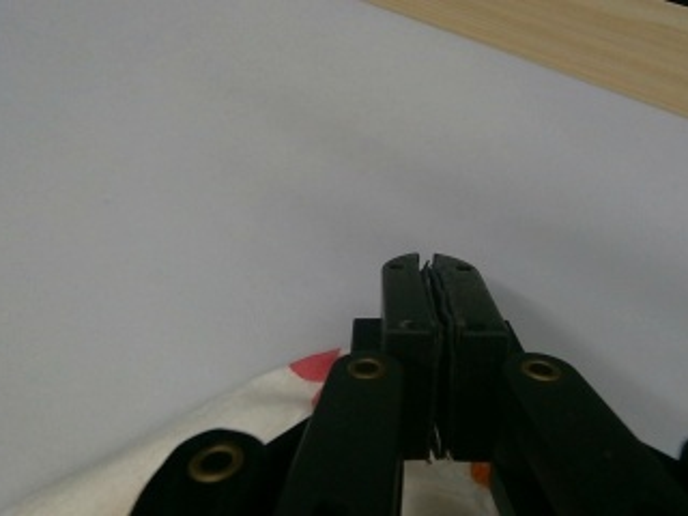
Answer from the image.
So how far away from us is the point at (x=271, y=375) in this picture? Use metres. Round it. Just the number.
0.10

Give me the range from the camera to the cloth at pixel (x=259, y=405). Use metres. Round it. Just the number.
0.10

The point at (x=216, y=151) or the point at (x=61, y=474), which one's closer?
point at (x=61, y=474)

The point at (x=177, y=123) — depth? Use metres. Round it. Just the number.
0.17

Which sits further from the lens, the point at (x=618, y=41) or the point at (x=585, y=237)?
point at (x=618, y=41)

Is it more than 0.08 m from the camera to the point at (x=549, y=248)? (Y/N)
Y

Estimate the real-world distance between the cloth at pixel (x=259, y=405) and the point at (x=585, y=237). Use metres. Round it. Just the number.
0.10

